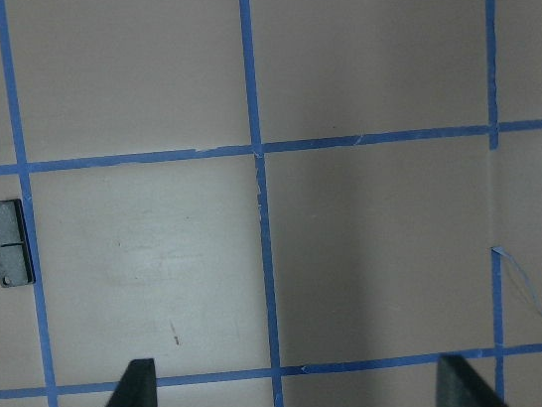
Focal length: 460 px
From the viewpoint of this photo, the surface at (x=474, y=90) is 18.5 inches away.
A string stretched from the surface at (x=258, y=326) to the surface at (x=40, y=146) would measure 11.4 inches.
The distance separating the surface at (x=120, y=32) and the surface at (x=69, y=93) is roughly 3.1 inches.
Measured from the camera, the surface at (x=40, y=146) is 18.0 inches away.
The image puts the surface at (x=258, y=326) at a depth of 19.2 inches.
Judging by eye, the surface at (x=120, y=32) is 17.6 inches from the camera.
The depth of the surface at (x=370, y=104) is 18.4 inches.
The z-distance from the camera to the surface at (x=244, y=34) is 17.9 inches.
